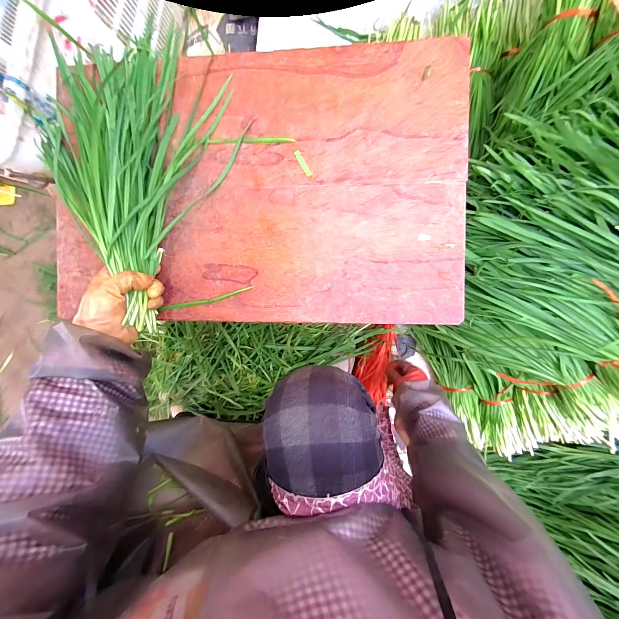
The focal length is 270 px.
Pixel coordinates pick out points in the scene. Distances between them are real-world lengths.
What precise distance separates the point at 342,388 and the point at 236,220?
0.274 metres

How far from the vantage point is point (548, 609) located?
0.180 meters

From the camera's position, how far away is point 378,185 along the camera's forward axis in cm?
37.5

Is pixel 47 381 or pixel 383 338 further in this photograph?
pixel 383 338

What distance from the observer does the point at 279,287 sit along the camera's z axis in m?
0.391

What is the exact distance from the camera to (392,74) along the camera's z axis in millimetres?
375

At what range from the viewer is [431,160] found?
37.0 centimetres

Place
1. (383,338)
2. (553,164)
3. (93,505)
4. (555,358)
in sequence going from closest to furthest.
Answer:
(93,505) → (553,164) → (555,358) → (383,338)

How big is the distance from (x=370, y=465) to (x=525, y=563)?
127 millimetres

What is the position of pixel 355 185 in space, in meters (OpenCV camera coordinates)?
(0.064, -0.171, 0.380)

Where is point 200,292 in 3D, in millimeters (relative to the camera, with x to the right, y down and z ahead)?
(-159, -25, 399)

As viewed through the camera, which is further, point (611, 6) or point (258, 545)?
point (611, 6)

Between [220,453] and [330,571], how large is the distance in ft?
1.095

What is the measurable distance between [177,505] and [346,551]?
286 mm

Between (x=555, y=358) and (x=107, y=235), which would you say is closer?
(x=107, y=235)

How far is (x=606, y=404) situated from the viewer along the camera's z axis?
479 mm

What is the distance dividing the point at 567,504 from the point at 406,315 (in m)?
0.664

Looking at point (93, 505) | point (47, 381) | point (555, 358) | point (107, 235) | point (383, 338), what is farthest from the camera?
point (383, 338)

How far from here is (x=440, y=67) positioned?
368mm

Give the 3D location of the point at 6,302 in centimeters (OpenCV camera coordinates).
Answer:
(-94.3, -2.2, 85.6)

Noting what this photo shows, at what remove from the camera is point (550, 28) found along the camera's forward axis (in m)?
0.458

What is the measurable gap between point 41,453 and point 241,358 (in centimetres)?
38.3

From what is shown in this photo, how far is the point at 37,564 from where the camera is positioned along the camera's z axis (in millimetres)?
221
